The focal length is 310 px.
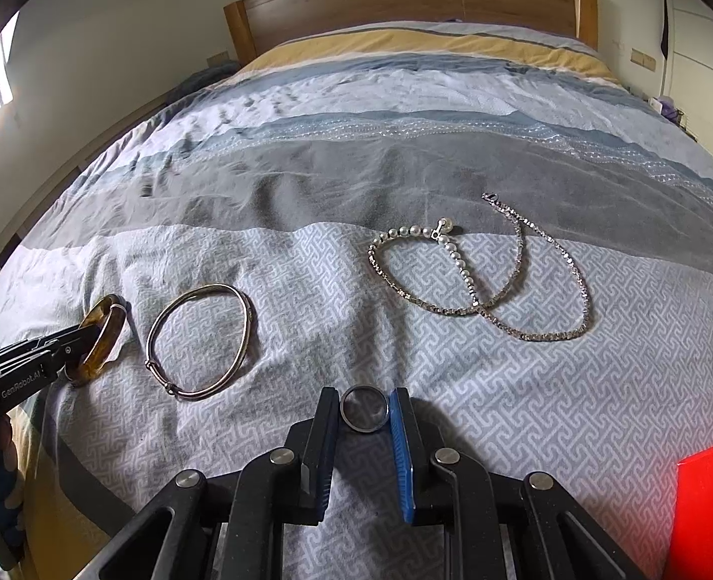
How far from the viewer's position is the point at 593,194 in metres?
0.17

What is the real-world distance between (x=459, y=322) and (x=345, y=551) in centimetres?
9.8

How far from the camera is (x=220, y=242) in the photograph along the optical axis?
19.1 cm

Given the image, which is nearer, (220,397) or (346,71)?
(220,397)

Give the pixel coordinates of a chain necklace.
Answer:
[548, 335]

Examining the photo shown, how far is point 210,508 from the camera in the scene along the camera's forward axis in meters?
0.06

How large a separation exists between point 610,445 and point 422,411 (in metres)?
0.08

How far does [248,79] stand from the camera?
907 mm

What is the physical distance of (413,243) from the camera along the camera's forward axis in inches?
6.27

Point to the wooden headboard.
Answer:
(407,5)

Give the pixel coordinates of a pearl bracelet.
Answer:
[422,232]

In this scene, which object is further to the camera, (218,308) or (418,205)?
(418,205)

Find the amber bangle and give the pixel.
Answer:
(106, 327)

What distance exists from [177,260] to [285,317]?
105 mm

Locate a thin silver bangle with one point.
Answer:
[197,293]

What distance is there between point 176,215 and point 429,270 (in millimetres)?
214

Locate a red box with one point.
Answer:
[704, 503]

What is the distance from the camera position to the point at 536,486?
0.180 feet

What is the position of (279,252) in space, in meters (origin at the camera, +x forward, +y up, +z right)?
(0.175, 0.022, -0.044)

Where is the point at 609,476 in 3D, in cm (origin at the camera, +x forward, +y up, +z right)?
(6.6, -6.3, 9.0)

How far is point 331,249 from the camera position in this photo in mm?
165

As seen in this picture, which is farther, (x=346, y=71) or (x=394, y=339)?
(x=346, y=71)

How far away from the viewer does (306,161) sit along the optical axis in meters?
0.25
